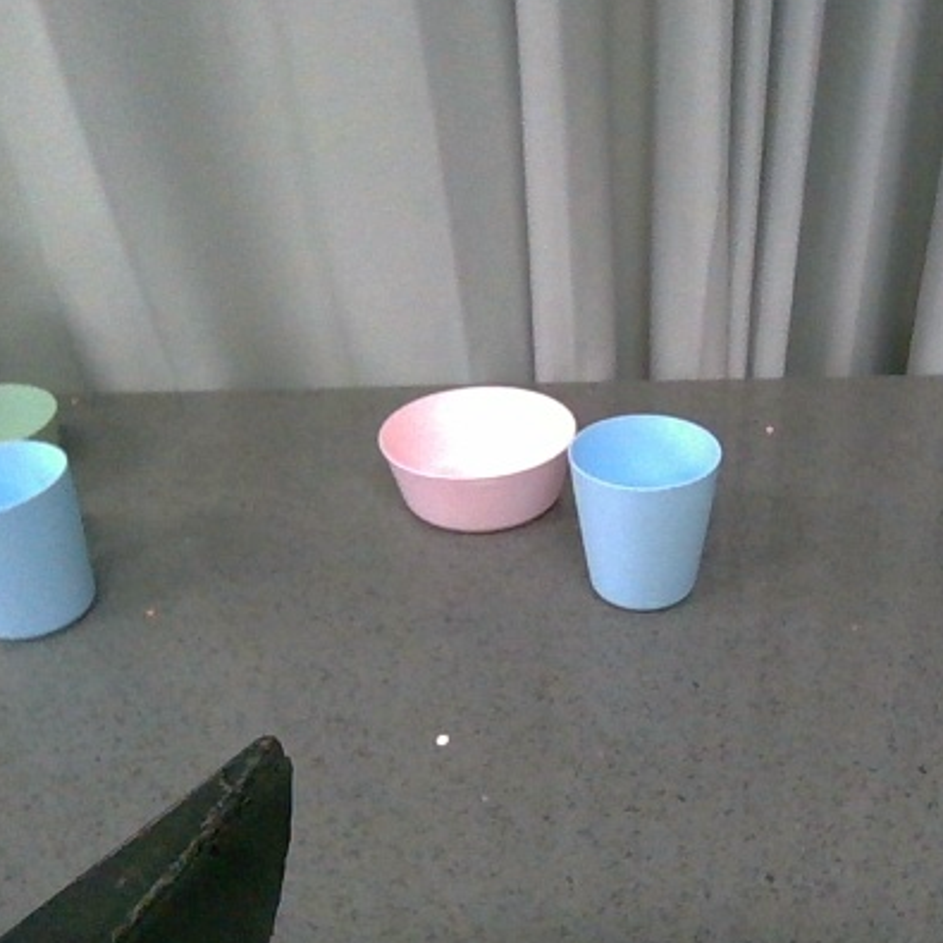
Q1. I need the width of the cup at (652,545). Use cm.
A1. About 6.5 centimetres

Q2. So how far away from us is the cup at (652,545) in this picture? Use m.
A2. About 0.470 metres

